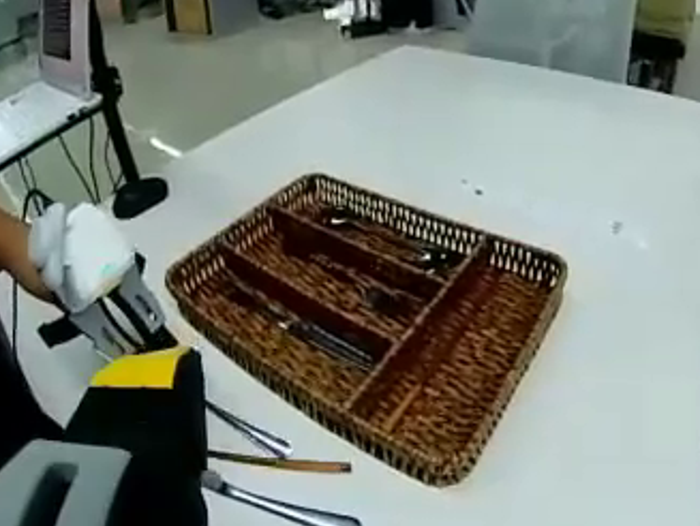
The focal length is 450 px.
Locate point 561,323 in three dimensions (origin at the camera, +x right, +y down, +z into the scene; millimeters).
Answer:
(209, 69, 420)

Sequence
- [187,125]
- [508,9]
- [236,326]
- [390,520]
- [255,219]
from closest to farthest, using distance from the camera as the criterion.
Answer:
[390,520] → [236,326] → [255,219] → [508,9] → [187,125]

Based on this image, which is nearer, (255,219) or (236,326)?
(236,326)

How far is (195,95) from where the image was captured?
3.237 meters

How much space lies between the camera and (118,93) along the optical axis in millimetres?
798

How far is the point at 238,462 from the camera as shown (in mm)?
358

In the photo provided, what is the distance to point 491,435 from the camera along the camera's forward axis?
0.342m

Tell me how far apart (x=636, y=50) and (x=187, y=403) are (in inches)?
92.49

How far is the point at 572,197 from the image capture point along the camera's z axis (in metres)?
0.570

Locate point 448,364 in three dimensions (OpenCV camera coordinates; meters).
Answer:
(0.086, 0.096, 0.405)

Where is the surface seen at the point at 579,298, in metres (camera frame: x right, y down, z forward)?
(0.239, 0.046, 0.438)

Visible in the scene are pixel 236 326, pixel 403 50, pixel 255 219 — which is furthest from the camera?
pixel 403 50

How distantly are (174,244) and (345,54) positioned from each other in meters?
3.520

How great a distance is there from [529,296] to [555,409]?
0.137m

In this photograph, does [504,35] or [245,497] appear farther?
[504,35]

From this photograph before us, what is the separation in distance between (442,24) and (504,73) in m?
3.632

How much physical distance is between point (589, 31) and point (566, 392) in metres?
0.945

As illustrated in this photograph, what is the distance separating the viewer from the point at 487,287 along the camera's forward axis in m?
0.467

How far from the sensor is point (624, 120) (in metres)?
0.729

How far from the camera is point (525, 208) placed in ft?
1.852

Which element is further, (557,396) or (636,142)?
(636,142)

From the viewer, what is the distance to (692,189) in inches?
21.25

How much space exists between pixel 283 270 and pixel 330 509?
0.280 meters
